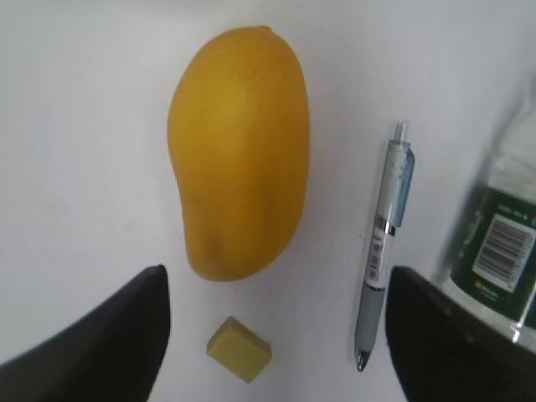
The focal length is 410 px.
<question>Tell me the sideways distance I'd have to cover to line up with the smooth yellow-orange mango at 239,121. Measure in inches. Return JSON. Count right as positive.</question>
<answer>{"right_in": -0.6}</answer>
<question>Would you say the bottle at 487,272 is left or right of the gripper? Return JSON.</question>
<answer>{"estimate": "right"}</answer>
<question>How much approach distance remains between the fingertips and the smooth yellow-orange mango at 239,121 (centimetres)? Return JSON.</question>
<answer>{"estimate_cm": 6.2}</answer>
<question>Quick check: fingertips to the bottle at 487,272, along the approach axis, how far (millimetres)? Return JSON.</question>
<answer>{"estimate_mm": 74}</answer>
